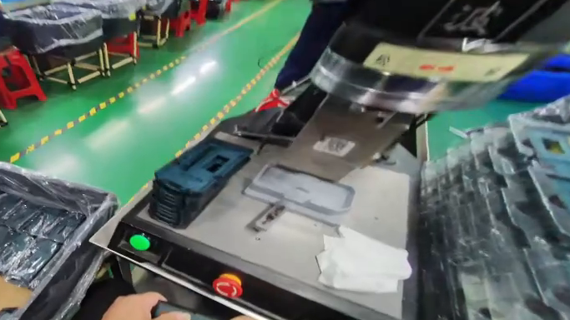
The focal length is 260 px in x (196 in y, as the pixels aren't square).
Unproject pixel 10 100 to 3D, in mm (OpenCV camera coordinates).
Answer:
(-1960, -747, 1507)

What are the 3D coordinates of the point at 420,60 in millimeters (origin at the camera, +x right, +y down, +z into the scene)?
(82, -91, 292)

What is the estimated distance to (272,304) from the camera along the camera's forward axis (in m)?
0.38

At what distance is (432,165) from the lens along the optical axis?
745 mm

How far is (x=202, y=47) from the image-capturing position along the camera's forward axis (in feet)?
10.90

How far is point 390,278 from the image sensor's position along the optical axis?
1.475 ft

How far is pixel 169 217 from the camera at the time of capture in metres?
0.36

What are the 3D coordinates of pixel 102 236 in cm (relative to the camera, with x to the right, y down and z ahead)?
(-28.7, 17.2, 37.9)

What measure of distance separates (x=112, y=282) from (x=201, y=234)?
0.31 m

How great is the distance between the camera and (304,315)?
0.39 metres

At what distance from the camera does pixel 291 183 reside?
527 millimetres

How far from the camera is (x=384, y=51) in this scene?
0.960 feet

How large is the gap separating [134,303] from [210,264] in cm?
14.2

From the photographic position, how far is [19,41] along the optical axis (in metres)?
1.44

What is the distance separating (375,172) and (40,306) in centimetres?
72.0
